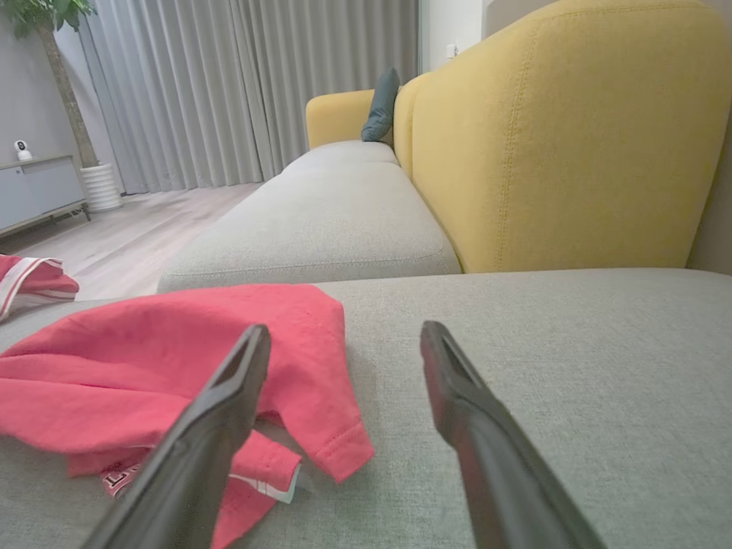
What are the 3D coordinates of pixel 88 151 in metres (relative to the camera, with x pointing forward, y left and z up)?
(3.071, 2.343, 1.048)

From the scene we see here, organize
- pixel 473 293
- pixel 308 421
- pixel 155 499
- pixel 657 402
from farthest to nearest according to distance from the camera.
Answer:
pixel 473 293, pixel 657 402, pixel 308 421, pixel 155 499

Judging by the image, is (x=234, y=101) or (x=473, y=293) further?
(x=234, y=101)

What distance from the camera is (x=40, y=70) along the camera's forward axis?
2803 mm

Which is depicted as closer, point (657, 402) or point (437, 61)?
point (657, 402)

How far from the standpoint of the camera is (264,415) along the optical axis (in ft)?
0.756

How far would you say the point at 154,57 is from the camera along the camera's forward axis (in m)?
3.403

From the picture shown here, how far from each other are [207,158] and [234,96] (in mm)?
639

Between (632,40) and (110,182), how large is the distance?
369.5 centimetres

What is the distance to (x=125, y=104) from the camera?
3537 mm

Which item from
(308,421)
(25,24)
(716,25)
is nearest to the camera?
(308,421)

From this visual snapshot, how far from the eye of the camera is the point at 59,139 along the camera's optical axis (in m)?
2.961

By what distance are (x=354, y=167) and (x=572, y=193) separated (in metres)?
1.022

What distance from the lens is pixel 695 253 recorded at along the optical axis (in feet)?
1.884

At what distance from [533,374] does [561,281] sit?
19.5cm

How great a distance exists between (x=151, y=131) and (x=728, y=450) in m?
4.400

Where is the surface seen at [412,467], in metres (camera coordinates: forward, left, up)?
(0.203, -0.026, -0.108)

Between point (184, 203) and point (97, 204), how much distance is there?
2.421 ft

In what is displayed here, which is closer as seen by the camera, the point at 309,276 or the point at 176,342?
the point at 176,342

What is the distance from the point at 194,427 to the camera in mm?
71

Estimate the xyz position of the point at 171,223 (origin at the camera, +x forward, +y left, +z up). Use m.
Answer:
(2.493, 1.315, 0.350)

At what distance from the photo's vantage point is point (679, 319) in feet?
1.091

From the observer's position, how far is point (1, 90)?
8.080 feet
